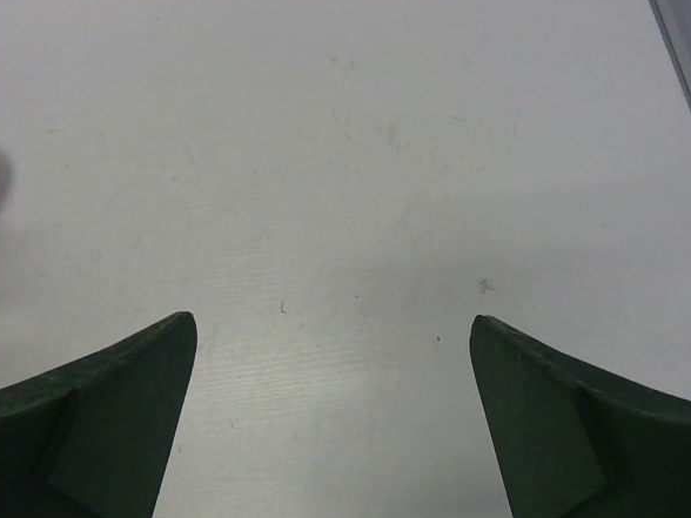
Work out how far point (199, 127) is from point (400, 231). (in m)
~0.193 m.
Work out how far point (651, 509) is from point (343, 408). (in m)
~0.252 m.
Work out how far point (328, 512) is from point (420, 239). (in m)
~0.194 m.
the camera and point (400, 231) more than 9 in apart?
Yes.
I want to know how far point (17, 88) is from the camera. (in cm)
~42.1 cm.
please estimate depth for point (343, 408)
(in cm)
~30.6 cm.
